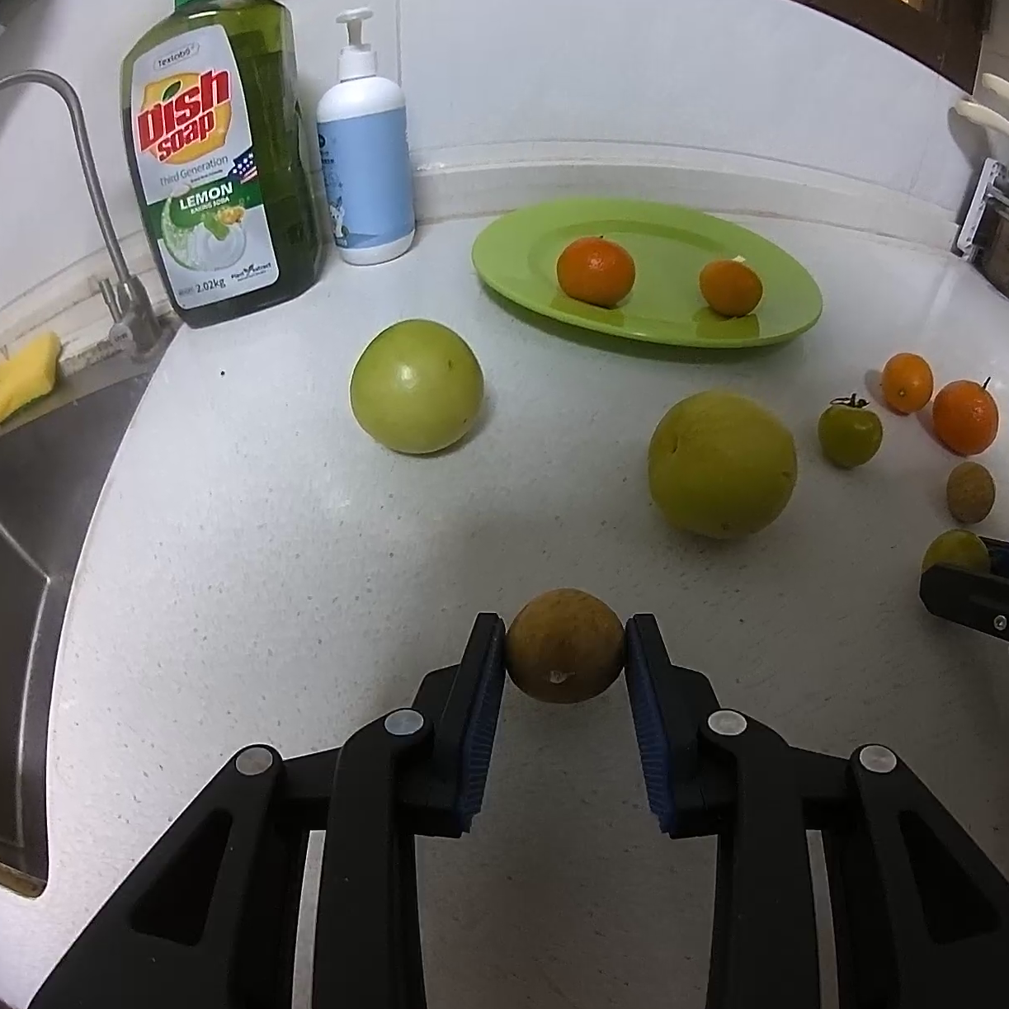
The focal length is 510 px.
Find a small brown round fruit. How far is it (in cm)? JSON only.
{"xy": [564, 647], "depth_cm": 10.6}
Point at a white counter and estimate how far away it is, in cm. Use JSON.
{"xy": [241, 534], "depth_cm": 16.4}
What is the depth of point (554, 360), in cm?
23.8
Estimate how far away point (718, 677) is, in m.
0.140
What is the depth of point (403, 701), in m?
0.131
